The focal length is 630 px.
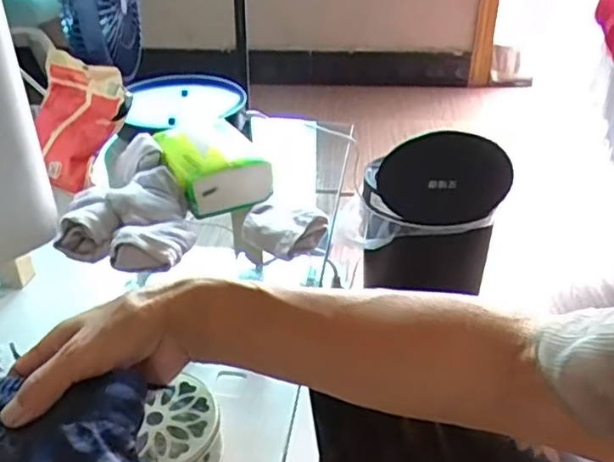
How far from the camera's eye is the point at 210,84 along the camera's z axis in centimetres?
89.8

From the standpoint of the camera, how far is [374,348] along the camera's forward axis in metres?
0.395

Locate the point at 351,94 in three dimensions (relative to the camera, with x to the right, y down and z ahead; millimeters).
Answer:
(164, -503, 2311)

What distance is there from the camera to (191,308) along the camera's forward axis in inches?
15.82

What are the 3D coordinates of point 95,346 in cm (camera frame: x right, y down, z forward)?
(-13.0, 7.1, 38.4)

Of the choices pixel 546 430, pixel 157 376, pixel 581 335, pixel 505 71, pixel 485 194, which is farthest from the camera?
pixel 505 71

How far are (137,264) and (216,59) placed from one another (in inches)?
62.12

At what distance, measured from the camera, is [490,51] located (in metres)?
2.358

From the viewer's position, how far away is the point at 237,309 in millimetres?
404

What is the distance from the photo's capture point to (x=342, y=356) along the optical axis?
1.319ft

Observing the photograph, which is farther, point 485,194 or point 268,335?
point 485,194

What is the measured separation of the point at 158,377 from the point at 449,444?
0.216m

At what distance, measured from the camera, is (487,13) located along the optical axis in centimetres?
261.1

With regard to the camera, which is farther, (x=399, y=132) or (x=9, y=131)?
(x=399, y=132)

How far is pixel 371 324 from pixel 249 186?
1.075ft

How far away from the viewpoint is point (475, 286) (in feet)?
4.042

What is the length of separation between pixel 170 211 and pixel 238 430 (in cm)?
31.4

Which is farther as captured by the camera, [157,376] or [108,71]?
[108,71]

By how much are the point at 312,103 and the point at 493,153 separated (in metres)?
1.470

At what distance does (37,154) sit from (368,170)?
0.636 meters

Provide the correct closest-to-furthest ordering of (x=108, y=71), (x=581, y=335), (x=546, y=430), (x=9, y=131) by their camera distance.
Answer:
(x=581, y=335) < (x=546, y=430) < (x=9, y=131) < (x=108, y=71)

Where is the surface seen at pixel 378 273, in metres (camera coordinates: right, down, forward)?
(0.137, 0.082, 1.200)

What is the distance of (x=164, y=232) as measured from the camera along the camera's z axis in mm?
628
